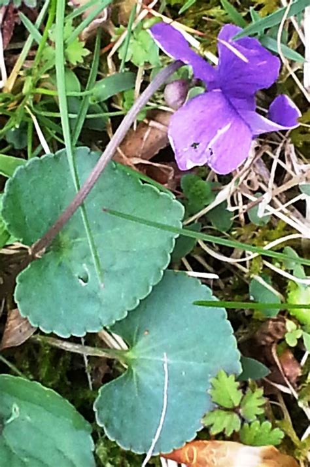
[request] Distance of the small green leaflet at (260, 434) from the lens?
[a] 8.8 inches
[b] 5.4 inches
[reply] b
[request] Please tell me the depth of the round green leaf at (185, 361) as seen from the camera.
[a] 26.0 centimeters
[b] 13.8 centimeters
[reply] b
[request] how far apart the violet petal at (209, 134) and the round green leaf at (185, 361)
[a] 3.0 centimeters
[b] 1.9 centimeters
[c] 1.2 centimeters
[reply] a
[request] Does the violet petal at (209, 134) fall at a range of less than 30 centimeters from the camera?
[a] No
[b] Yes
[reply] b
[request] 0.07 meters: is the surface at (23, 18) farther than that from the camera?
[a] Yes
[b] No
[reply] a
